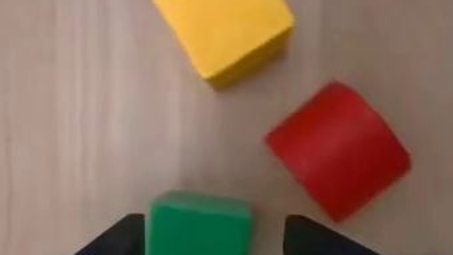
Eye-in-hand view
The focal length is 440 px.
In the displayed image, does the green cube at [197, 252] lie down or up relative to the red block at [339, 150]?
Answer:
down
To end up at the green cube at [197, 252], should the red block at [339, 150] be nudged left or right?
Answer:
left
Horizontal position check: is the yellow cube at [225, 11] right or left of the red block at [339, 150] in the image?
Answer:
left
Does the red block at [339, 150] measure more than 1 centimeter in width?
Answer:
Yes.
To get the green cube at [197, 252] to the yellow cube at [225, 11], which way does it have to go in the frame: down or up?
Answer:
up
